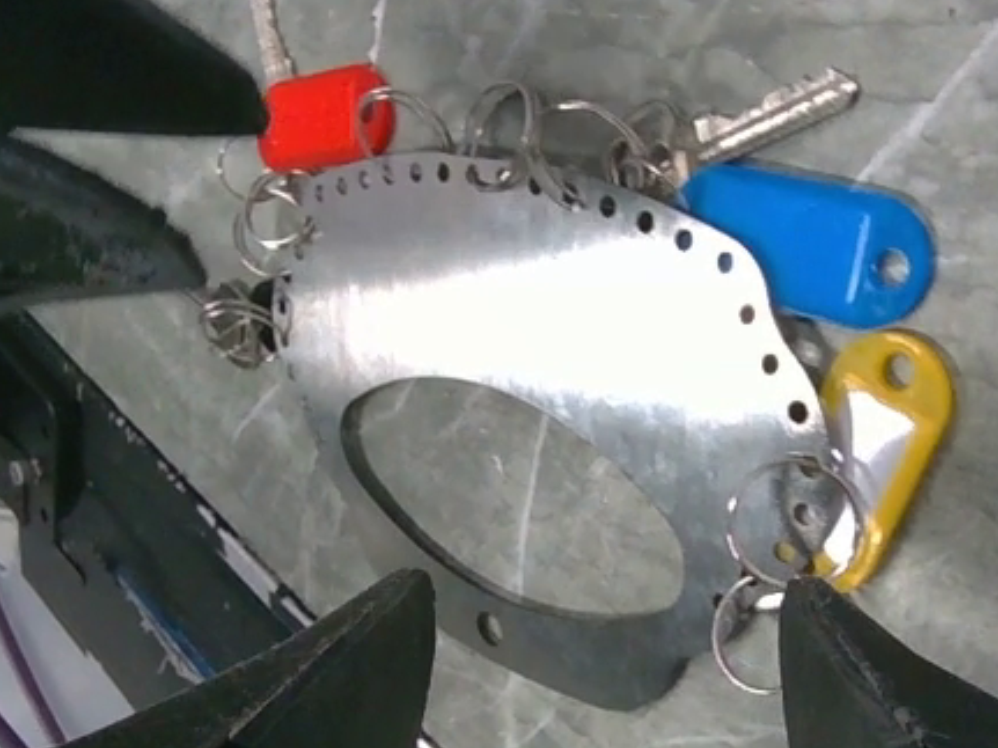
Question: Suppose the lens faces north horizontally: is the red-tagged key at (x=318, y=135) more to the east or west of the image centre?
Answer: west

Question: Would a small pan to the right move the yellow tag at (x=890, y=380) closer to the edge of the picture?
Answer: no

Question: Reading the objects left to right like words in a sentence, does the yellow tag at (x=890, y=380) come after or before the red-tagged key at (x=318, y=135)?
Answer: after

